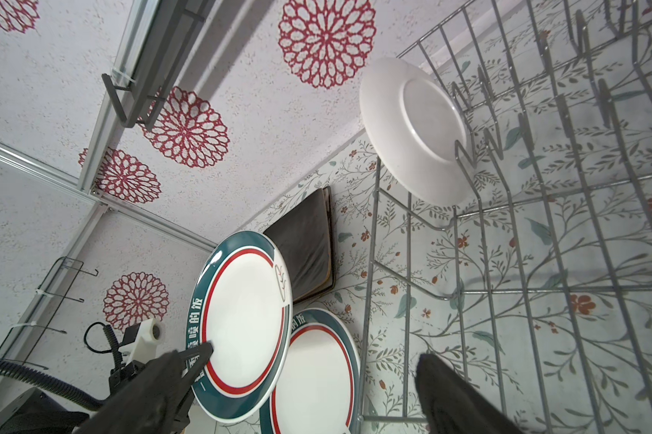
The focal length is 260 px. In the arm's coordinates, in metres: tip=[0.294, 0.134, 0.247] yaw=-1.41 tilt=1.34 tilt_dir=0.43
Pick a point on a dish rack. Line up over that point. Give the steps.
Dish rack: at (568, 88)
Spot straight below the gripper: (514, 425)
Gap right in the image ≈ 0.192 m
Gap up in the image ≈ 0.261 m
Image right, in the arm's axes = (cos(yaw), sin(yaw)) = (cos(-1.41), sin(-1.41)) = (0.160, -0.987)
Image up, in the arm's axes = (-sin(yaw), cos(yaw)) = (0.987, 0.160)
Move = gap right × image right + gap up × image up = 0.192 × (0.160, -0.987) + 0.261 × (0.987, 0.160) = (0.288, -0.148) m
New position = tip + move = (0.294, 0.134) + (0.288, -0.148) = (0.582, -0.014) m
Length of the move = √(0.288² + (-0.148)²) = 0.324 m
Lined up before moving (within 0.02 m)? 0.324 ≥ 0.02, so no
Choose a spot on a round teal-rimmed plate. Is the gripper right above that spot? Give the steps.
Round teal-rimmed plate: at (240, 312)
Spot straight below the gripper: (514, 425)
Gap right in the image ≈ -0.211 m
Gap up in the image ≈ 0.122 m
Image right, in the arm's axes = (cos(yaw), sin(yaw)) = (cos(-1.41), sin(-1.41)) = (0.160, -0.987)
Image up, in the arm's axes = (-sin(yaw), cos(yaw)) = (0.987, 0.160)
Move = gap right × image right + gap up × image up = -0.211 × (0.160, -0.987) + 0.122 × (0.987, 0.160) = (0.087, 0.228) m
New position = tip + move = (0.294, 0.134) + (0.087, 0.228) = (0.381, 0.362) m
Length of the move = √(0.087² + 0.228²) = 0.244 m
Lined up (within 0.02 m)? 0.244 ≥ 0.02, so no
